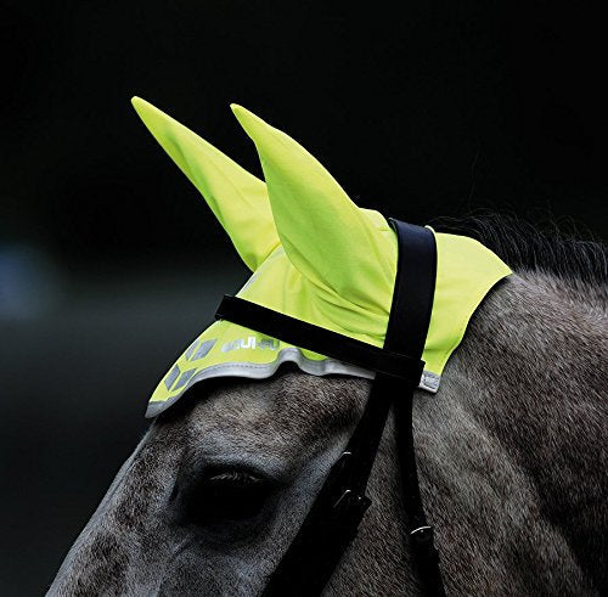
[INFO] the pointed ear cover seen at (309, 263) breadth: 9.6 inches.
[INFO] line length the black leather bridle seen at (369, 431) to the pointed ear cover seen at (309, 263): 5.7 inches.
